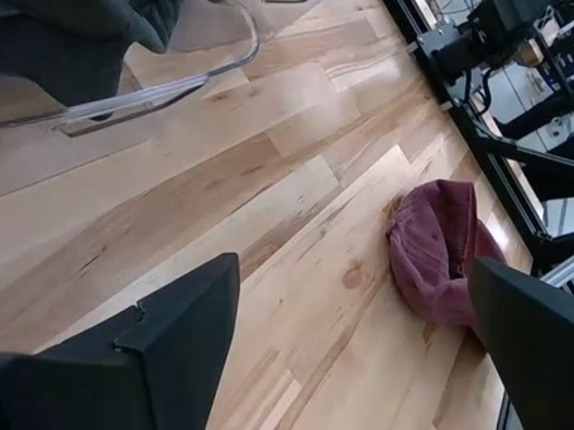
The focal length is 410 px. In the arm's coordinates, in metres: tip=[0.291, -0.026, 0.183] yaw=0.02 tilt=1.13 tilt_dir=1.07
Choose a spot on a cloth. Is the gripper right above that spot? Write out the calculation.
Cloth: at (44, 27)
Going straight down, the gripper lands at: (99, 364)
Offset right in the image ≈ -0.087 m
Offset up in the image ≈ 0.101 m
Image right, in the arm's axes = (cos(yaw), sin(yaw)) = (cos(0.02), sin(0.02)) = (1.000, 0.020)
Image up, in the arm's axes = (-sin(yaw), cos(yaw)) = (-0.020, 1.000)
Move = offset right * image right + offset up * image up = -0.087 * (1.000, 0.020) + 0.101 * (-0.020, 1.000) = (-0.089, 0.099) m
New position = tip + move = (0.291, -0.026) + (-0.089, 0.099) = (0.202, 0.073) m
Distance to move = sqrt((-0.089)^2 + 0.099^2) = 0.133 m
Lined up (within 0.02 m)? 0.133 >= 0.02, so no
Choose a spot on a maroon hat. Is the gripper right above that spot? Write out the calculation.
Maroon hat: at (439, 235)
Going straight down, the gripper lands at: (99, 364)
Offset right in the image ≈ 0.311 m
Offset up in the image ≈ 0.177 m
Image right, in the arm's axes = (cos(yaw), sin(yaw)) = (cos(0.02), sin(0.02)) = (1.000, 0.020)
Image up, in the arm's axes = (-sin(yaw), cos(yaw)) = (-0.020, 1.000)
Move = offset right * image right + offset up * image up = 0.311 * (1.000, 0.020) + 0.177 * (-0.020, 1.000) = (0.307, 0.183) m
New position = tip + move = (0.291, -0.026) + (0.307, 0.183) = (0.598, 0.157) m
Distance to move = sqrt(0.307^2 + 0.183^2) = 0.357 m
Lined up (within 0.02 m)? 0.357 >= 0.02, so no
